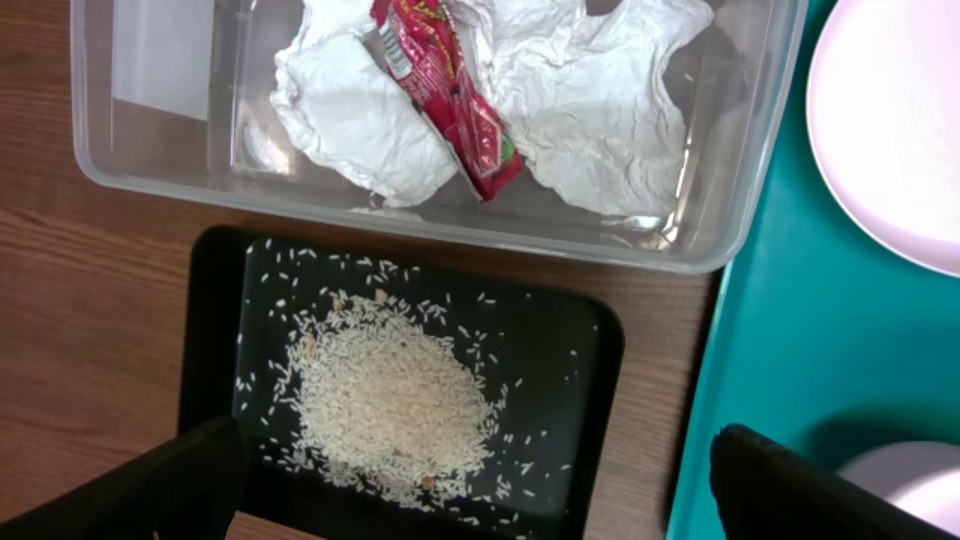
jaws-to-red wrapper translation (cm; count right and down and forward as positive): (-3.3, -6.6, +22.6)
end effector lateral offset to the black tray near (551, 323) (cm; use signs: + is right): +4.3
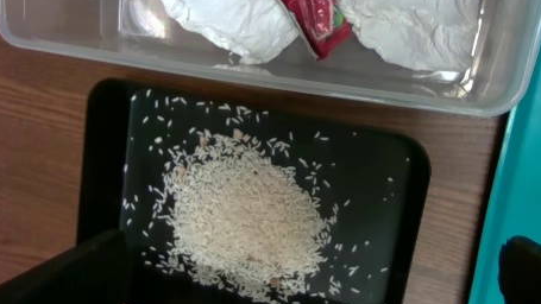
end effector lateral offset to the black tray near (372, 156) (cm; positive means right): +4.3
